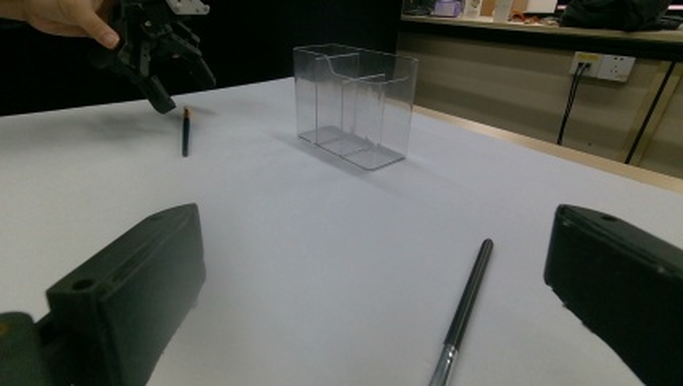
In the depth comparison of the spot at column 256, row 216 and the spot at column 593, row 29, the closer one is the spot at column 256, row 216.
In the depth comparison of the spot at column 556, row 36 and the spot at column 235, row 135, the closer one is the spot at column 235, row 135.
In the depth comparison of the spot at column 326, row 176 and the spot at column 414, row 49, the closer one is the spot at column 326, row 176.
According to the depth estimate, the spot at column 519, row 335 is 17.6 centimetres from the camera.
